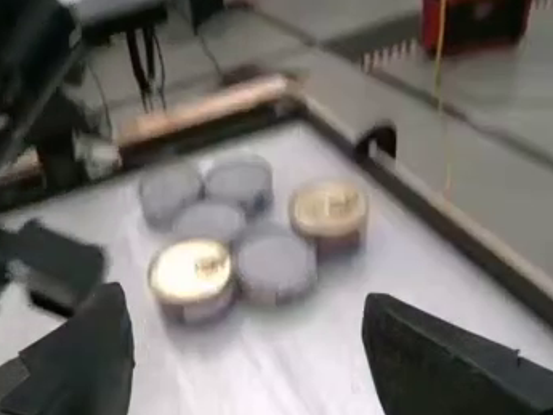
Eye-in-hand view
(1) Is the distance from the camera to point 520,358 smaller than the distance from the camera to point 52,268?
Solution: Yes
(2) Estimate depth: point 536,151.
Solution: Approximately 222.9 cm
(3) If I'm looking through this camera, how far away is point 542,330?
Solution: Approximately 47.2 cm
(4) please estimate depth for point 273,16
Solution: Approximately 389.3 cm
(5) Let me know the depth of point 137,162.
Solution: Approximately 74.2 cm
(6) Work out how far point 476,20 is from the camera's viewpoint.
Solution: Approximately 283.1 cm
(7) Compute the norm of the vector from point 536,151 to point 542,330.
Solution: Approximately 195.8 cm
